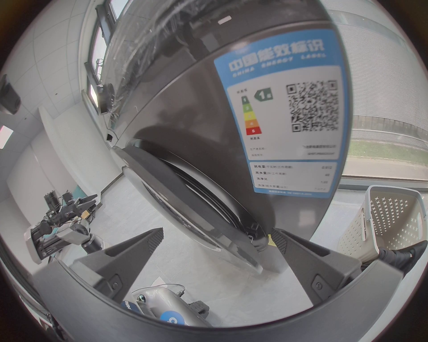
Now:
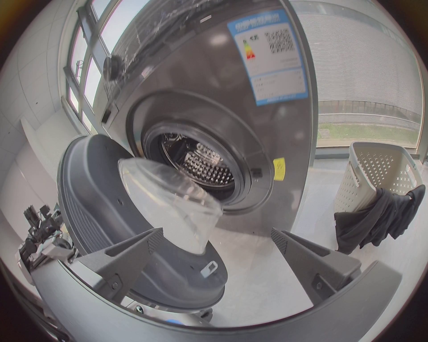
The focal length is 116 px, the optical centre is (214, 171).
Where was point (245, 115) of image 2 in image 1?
[240, 194]
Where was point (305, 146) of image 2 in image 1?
[307, 234]
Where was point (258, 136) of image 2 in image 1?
[254, 214]
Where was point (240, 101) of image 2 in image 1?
[234, 181]
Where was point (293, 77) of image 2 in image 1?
[317, 174]
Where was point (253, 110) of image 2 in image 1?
[250, 194]
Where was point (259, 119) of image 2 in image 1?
[257, 203]
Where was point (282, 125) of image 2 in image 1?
[284, 215]
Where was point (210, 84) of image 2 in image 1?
[197, 153]
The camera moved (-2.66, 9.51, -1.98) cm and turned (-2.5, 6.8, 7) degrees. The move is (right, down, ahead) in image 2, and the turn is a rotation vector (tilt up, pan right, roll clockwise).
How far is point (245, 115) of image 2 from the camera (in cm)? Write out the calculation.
In image 1: (240, 194)
Lens distortion: too large to triangulate
Estimated depth ≈ 14.6 cm
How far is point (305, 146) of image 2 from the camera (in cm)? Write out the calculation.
In image 1: (307, 234)
Lens distortion: too large to triangulate
Estimated depth ≈ 14.1 cm
